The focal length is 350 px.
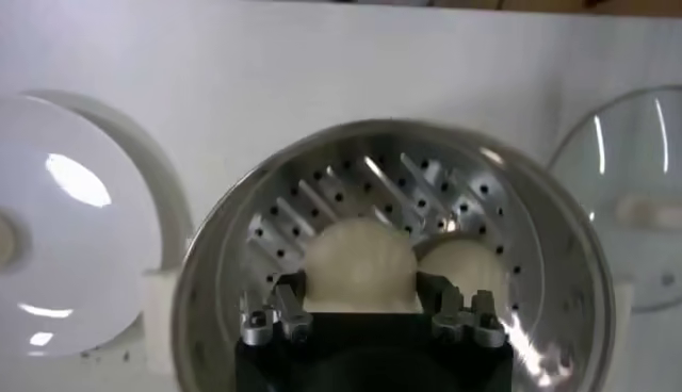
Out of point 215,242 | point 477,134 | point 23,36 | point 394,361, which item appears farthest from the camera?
point 23,36

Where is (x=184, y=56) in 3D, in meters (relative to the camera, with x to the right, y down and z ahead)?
(-0.183, -0.161, 0.396)

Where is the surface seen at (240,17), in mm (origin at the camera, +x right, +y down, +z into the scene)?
(-117, -202, 389)

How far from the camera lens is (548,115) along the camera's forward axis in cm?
42.0

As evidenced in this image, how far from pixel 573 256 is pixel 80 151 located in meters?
0.509

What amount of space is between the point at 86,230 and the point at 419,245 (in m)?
0.409

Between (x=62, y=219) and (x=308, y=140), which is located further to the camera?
(x=62, y=219)

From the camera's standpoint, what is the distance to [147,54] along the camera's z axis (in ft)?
1.297

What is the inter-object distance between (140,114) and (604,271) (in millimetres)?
472

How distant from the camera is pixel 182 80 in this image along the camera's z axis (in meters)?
0.402

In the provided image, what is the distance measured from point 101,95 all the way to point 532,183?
1.499 ft

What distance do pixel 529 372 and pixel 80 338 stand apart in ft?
1.729

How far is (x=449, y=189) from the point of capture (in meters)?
0.287

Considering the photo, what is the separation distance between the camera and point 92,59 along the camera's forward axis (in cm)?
39.6

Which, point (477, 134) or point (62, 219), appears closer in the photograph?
point (477, 134)

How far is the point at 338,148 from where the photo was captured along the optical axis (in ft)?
0.900

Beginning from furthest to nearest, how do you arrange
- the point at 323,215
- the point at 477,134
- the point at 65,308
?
the point at 65,308 → the point at 323,215 → the point at 477,134

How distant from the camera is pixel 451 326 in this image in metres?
0.147

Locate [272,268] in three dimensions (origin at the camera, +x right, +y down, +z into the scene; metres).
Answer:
(-0.062, 0.061, 0.299)

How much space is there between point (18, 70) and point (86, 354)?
36.8 centimetres

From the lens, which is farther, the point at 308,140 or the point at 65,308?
the point at 65,308

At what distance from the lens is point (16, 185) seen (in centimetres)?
42.0

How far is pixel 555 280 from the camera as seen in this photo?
273 mm
